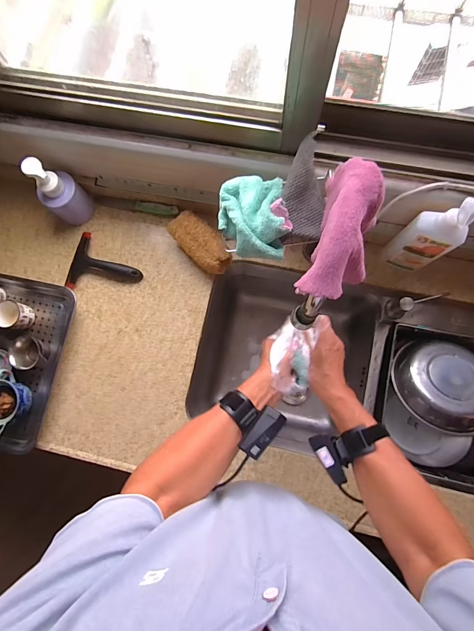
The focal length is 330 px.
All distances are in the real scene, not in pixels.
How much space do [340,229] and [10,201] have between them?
0.801 meters

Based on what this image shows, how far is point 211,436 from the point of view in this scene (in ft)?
1.432

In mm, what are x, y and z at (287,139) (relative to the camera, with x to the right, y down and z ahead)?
(79, -280, 526)

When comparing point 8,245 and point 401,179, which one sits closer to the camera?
point 401,179

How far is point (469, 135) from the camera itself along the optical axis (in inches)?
27.56

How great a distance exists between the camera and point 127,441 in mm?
691

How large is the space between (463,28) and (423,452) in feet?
2.815

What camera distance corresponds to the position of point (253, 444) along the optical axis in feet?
1.427

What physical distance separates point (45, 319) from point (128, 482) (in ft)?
1.551

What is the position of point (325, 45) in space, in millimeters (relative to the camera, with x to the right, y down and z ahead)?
(100, -307, 378)

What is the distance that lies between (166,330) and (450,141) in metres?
0.742

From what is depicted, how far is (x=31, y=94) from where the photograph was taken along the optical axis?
581 mm

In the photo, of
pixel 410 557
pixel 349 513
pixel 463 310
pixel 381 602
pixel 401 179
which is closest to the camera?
pixel 381 602

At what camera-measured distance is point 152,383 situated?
706mm

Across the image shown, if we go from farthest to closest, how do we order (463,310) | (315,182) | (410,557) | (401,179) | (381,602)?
1. (463,310)
2. (401,179)
3. (315,182)
4. (410,557)
5. (381,602)

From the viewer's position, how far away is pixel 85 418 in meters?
0.702

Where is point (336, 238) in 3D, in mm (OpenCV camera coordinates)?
(105, -81, 351)

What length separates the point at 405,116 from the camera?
2.408 feet

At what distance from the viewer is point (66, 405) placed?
28.07 inches

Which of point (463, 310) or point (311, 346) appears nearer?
point (311, 346)

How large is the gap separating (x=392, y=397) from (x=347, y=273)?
17.35 inches

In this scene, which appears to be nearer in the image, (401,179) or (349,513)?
(401,179)

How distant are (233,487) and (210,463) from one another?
0.276 ft
